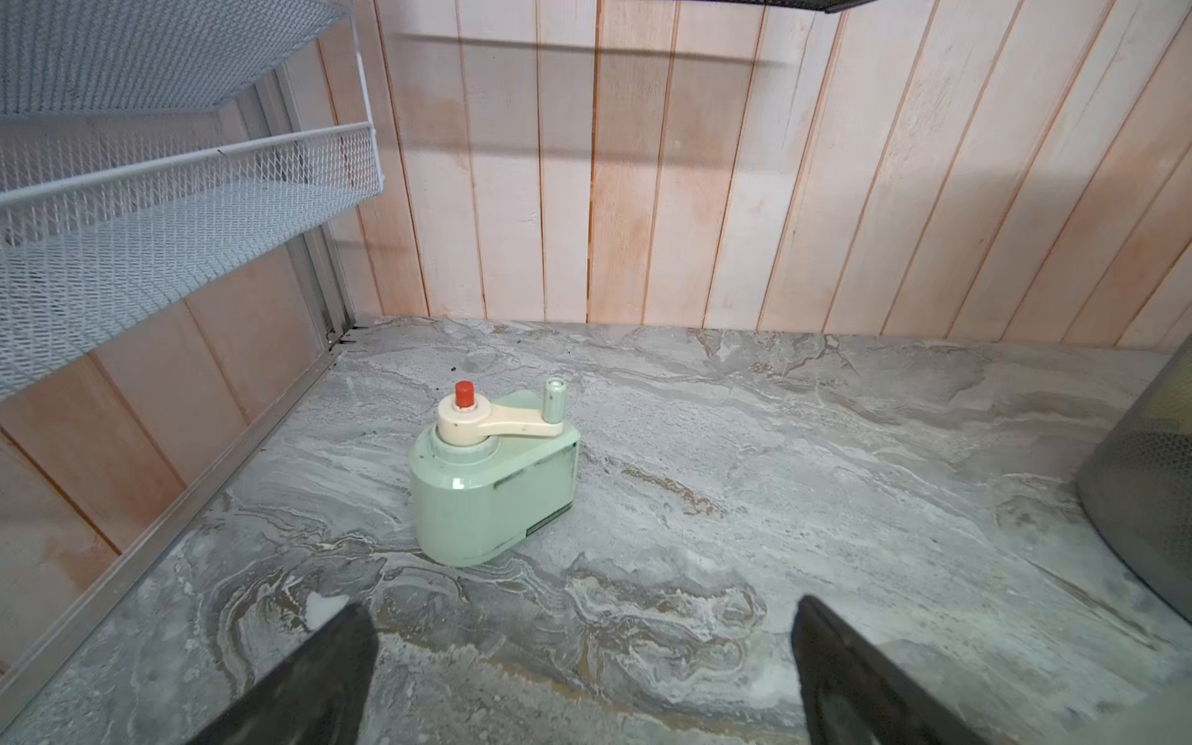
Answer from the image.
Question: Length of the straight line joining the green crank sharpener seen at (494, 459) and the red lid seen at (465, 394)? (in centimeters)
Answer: It's about 3.3 centimetres.

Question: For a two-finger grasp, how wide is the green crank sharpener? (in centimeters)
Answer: The green crank sharpener: about 8.7 centimetres.

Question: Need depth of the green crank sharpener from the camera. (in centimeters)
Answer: The depth is 20.4 centimetres.

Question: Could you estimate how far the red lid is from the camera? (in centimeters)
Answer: It's 19.6 centimetres away.

